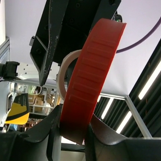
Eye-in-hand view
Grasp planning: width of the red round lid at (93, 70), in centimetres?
2.2 centimetres

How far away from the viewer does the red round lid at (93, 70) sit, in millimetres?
96 millimetres

